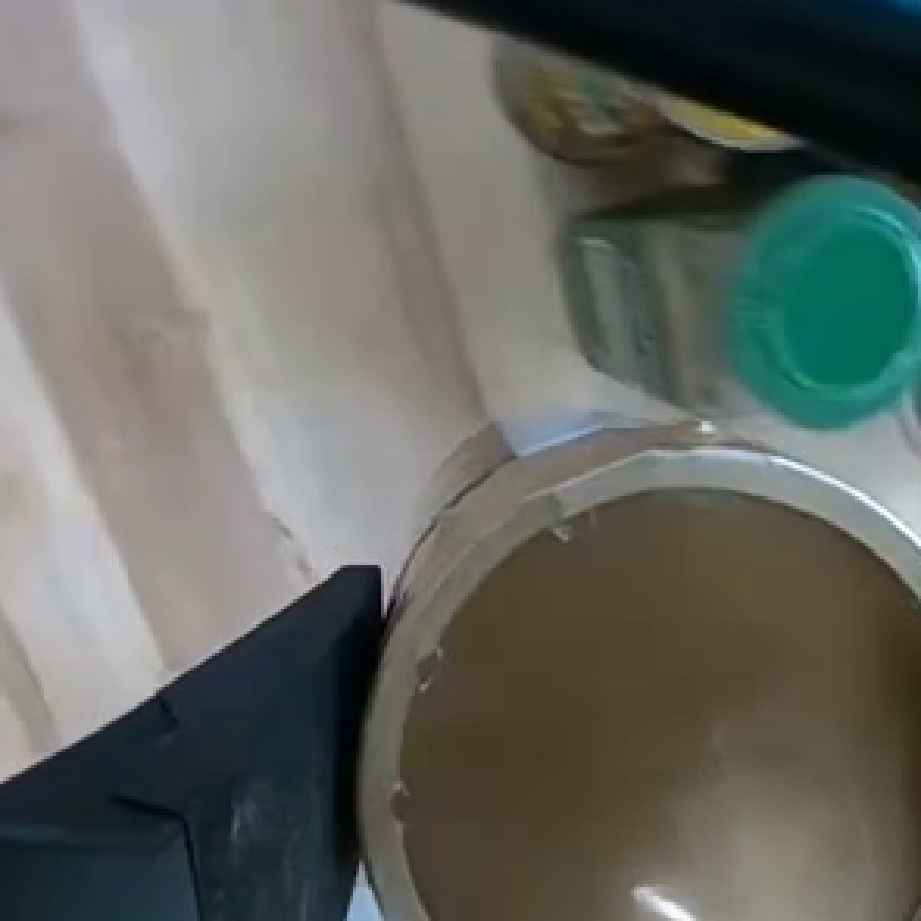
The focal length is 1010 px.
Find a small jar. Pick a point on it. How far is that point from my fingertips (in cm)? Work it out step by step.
Where the fingertips would meet: at (667, 614), depth ≈ 10.9 cm
Small jar: at (757, 298), depth ≈ 17.4 cm
Ahead = object depth - fingertip depth = 17.4 - 10.9 = 6.5 cm
Right of the fingertips ≈ 2.2 cm
Down from the fingertips ≈ -4.3 cm
Straight-line distance = √(ahead² + right² + down²) = √(6.5² + 2.2² + (-4.3)²) = 8.1 cm
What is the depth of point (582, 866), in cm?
9.1
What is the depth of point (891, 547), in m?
0.09
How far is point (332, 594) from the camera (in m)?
0.10
